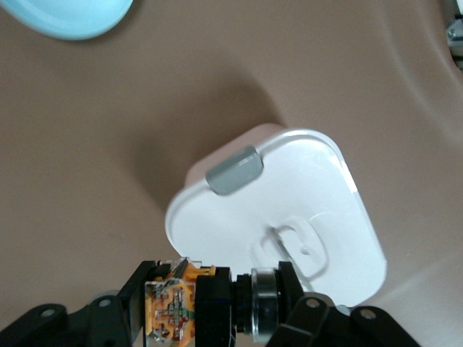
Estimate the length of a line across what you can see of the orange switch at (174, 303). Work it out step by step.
Real size ≈ 2.5 cm
Edges: (145, 294), (194, 310)
Size in pixels = √((194 - 145)² + (310 - 294)²) = 52 px
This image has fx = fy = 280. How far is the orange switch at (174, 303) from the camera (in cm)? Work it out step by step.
Depth = focal length · real size / size in pixels = 280 · 2.5 / 52 = 13.5 cm
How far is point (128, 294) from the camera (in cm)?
12.0
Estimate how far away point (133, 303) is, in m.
0.12
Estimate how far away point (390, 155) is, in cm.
52.2
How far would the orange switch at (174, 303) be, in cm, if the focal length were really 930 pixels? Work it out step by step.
Depth = focal length · real size / size in pixels = 930 · 2.5 / 52 = 44.7 cm
